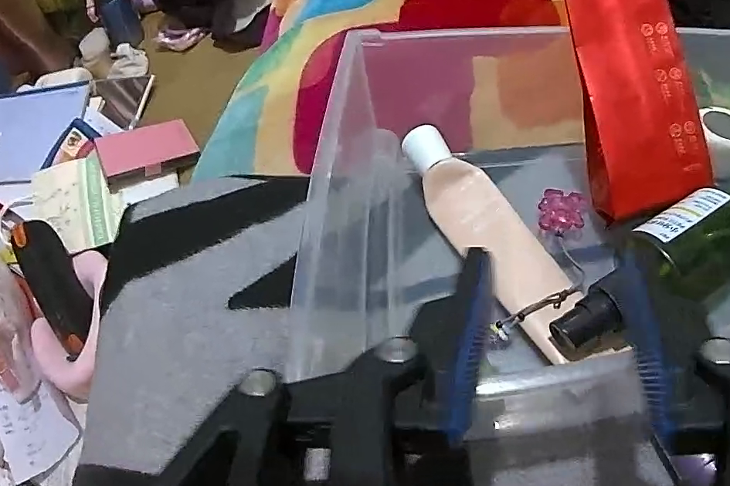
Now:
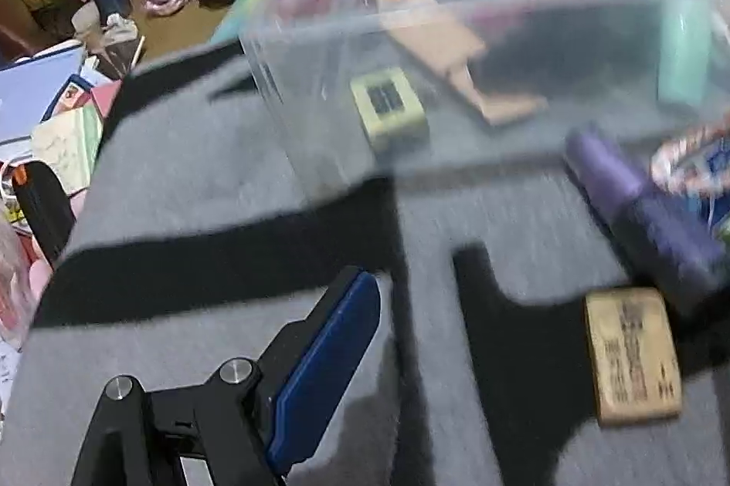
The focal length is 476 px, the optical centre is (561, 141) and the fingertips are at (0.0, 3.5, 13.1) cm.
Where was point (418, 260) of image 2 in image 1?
out of view
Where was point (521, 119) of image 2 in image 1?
[606, 381]
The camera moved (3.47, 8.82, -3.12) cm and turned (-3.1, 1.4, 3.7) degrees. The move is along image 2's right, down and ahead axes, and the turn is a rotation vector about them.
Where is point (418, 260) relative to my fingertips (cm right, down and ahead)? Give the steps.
Same point in image 1: out of view, so can't triangulate
Estimated depth ~ 15.3 cm
Right of the camera ~ -4.9 cm
Down from the camera ~ 4.1 cm
Offset = (right, down, depth) - fingertips = (-4.9, 4.1, 15.3) - (0.0, 3.5, 13.1) = (-4.9, 0.6, 2.2) cm
Is that point where the fingertips would close? no
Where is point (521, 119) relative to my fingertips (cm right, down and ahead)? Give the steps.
Same point in image 1: (606, 381)
Lens distortion: too large to triangulate
Estimated depth ~ 17.8 cm
Right of the camera = (x - centre x) * depth / focal length = (521 - 561) * 17.8 / 476 = -1.5 cm
Down from the camera = (y - centre y) * depth / focal length = (119 - 141) * 17.8 / 476 = -0.8 cm
Offset = (right, down, depth) - fingertips = (-1.5, -0.8, 17.8) - (0.0, 3.5, 13.1) = (-1.5, -4.3, 4.7) cm
Is that point where the fingertips would close? no
